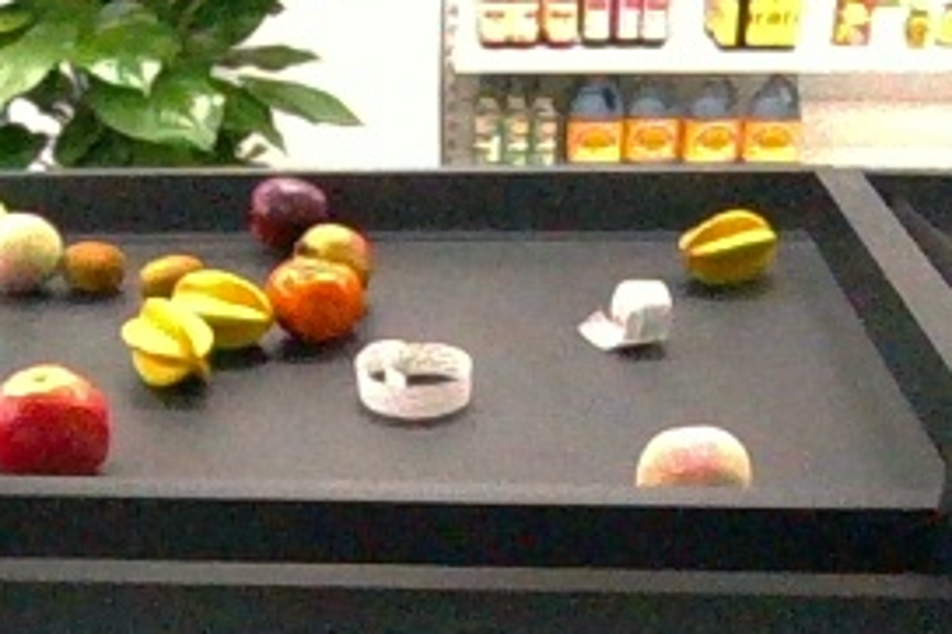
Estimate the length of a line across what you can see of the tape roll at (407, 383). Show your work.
Real span ~ 9.2 cm
Opposite edges: (358, 381), (470, 381)
Apparent span = 470 - 358 = 112 px
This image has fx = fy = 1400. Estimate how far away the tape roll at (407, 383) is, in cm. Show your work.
Distance from the camera = focal length * real span / apparent span = 1400 * 9.2 / 112 = 115.0 cm
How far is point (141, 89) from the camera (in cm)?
211.2
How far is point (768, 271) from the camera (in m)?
1.354
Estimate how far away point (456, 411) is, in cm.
112.3
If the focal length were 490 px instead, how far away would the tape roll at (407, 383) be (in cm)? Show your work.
Distance from the camera = focal length * real span / apparent span = 490 * 9.2 / 112 = 40.2 cm
